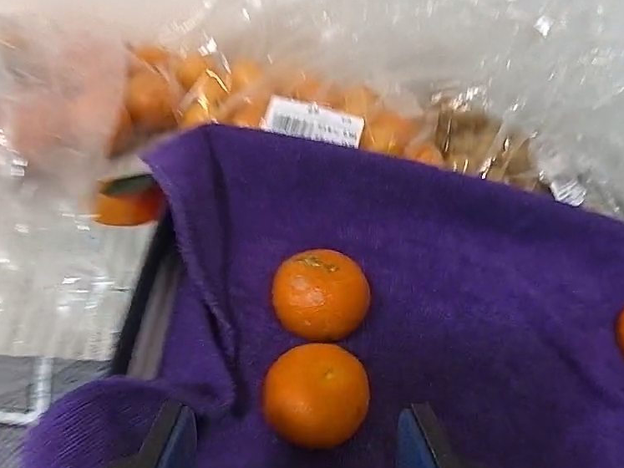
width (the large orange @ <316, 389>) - 3.9 centimetres.
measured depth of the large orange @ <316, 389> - 17.8 centimetres.
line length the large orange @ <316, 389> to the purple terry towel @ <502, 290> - 14.1 centimetres.
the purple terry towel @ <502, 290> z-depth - 26.5 centimetres.
